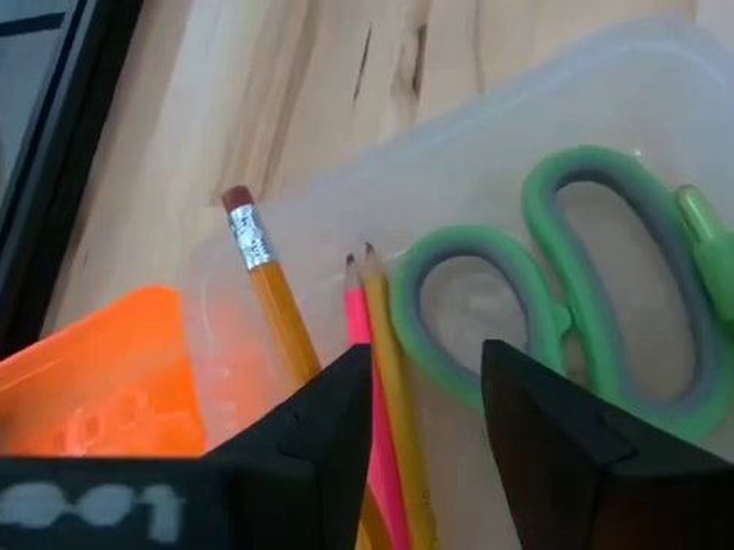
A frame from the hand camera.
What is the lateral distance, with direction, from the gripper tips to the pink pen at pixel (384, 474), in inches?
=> Something like 0.4 in to the left.
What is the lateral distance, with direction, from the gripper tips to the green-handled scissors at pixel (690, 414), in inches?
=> Something like 2.2 in to the right.
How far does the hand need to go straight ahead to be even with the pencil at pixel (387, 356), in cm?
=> About 1.8 cm.
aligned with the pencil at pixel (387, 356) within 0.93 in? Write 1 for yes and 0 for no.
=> 1
